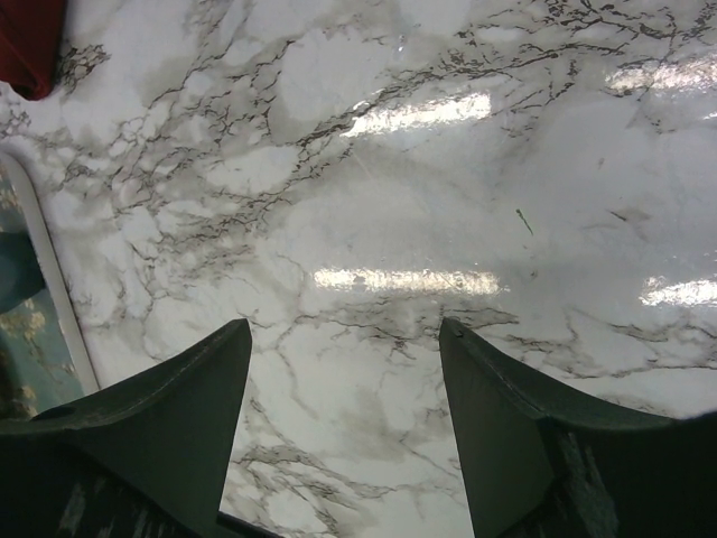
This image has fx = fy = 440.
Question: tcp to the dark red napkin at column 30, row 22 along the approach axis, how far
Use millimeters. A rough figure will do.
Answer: I'd say 231 mm.

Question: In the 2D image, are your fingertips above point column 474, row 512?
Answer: Yes.

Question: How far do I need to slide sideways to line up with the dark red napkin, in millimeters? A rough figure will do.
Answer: It comes to 211 mm to the left.

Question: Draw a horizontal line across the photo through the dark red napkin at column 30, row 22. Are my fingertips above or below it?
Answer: The fingertips appear below the dark red napkin at column 30, row 22 in the photo.

